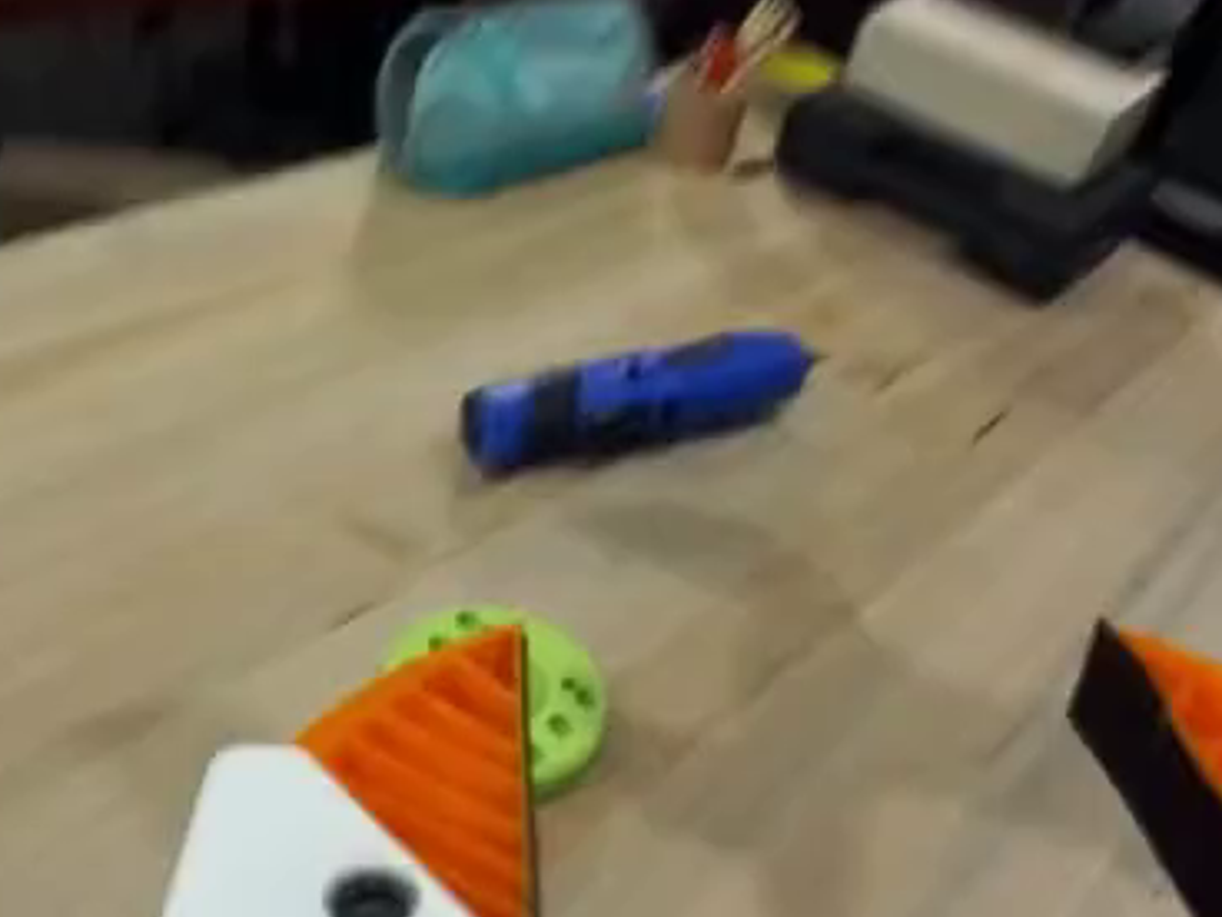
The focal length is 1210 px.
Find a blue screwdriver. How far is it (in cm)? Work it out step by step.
Pixel: (596, 407)
Edge pixels: (629, 352), (648, 444)
Size in pixels = √((648 − 629)² + (444 − 352)²) = 94 px
Real size ≈ 4.7 cm
Distance = focal length × real size ÷ size in pixels = 1210 × 4.7 ÷ 94 = 60.5 cm
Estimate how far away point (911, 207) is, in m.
0.868
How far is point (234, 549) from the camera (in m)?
0.525
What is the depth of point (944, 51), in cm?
84.0
